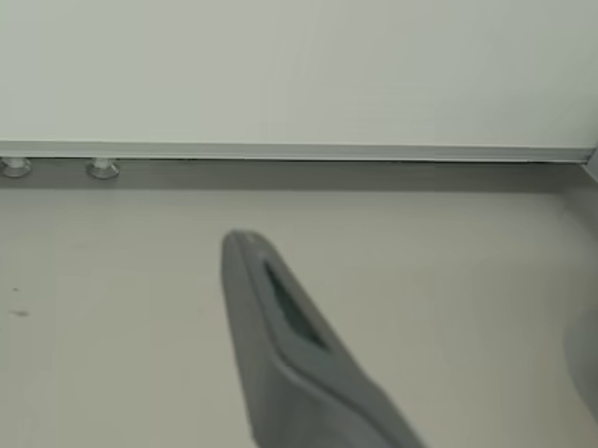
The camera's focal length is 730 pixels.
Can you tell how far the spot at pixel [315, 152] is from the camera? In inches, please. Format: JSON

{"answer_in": 32.6}

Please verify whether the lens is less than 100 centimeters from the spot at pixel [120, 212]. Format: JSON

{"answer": true}

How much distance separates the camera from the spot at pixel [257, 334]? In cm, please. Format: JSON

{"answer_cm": 9.3}

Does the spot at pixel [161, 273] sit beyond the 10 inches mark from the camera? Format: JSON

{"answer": true}

